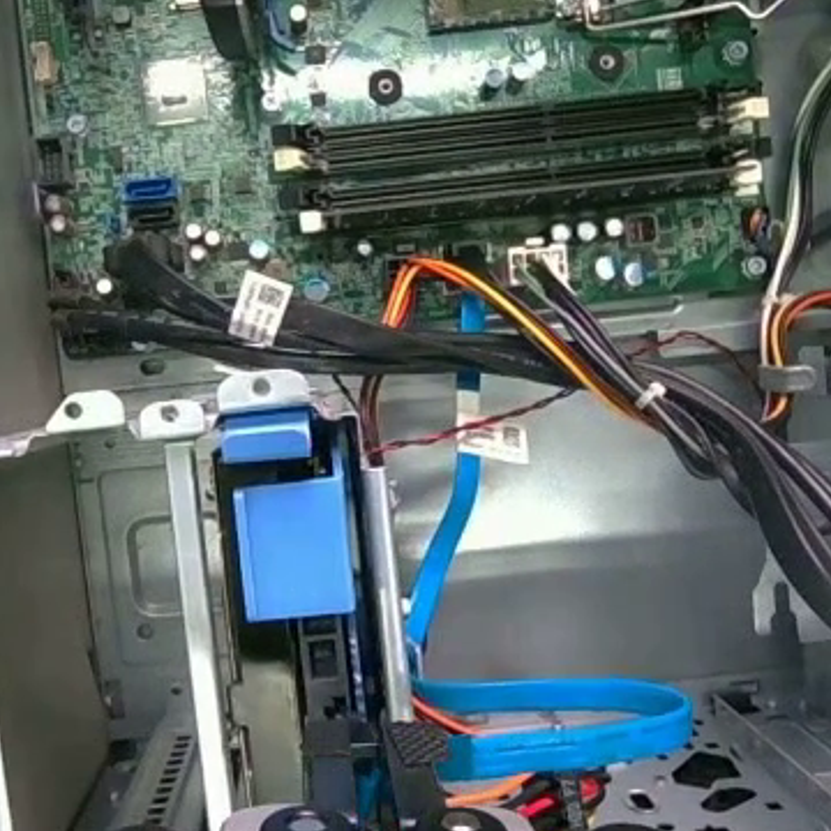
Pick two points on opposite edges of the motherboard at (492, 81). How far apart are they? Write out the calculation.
Real size ≈ 24.9 cm
Endpoints: (28, 81), (755, 81)
Apparent size = 755 - 28 = 727 px
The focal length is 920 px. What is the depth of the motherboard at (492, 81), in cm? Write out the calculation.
Depth = focal length × real size / apparent size = 920 × 24.9 / 727 = 31.5 cm
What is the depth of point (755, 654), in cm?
33.7
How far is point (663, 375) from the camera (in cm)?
26.8
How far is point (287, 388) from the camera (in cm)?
17.5
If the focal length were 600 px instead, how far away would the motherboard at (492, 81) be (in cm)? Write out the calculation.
Depth = focal length × real size / apparent size = 600 × 24.9 / 727 = 20.6 cm
